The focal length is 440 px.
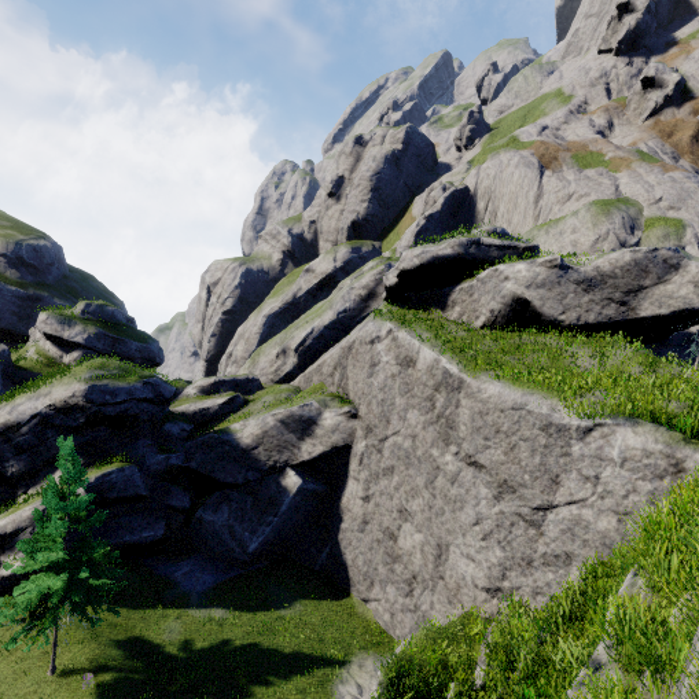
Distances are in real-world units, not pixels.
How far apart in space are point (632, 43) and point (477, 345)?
71.7m

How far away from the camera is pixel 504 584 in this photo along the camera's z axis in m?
17.8

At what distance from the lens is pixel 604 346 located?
21.6 metres

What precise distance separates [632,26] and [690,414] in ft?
255

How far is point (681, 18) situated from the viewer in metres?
76.1

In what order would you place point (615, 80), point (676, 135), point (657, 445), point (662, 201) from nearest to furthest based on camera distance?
point (657, 445)
point (662, 201)
point (676, 135)
point (615, 80)

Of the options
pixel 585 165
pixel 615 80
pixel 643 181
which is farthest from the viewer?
pixel 615 80

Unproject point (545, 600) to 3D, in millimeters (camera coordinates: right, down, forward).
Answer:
(7450, 9599, 16226)

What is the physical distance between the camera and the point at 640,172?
44658mm

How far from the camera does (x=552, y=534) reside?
16290 millimetres

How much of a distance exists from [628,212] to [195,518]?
139 ft

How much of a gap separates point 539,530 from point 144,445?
21.8 meters

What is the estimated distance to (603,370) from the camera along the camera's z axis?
69.2 ft

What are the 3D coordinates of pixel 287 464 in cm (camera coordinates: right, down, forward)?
(-425, 801, 2948)

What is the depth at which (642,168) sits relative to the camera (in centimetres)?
4519

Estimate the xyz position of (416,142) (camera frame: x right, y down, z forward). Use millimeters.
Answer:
(10373, -31875, 71480)

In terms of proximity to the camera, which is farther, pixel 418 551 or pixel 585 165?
pixel 585 165

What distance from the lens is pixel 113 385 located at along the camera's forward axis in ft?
80.0

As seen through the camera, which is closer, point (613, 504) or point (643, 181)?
point (613, 504)

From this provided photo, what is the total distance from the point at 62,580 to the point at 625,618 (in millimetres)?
20438

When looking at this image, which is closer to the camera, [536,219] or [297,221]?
[536,219]

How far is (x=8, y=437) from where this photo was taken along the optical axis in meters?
23.9

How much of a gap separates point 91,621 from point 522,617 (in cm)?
1736
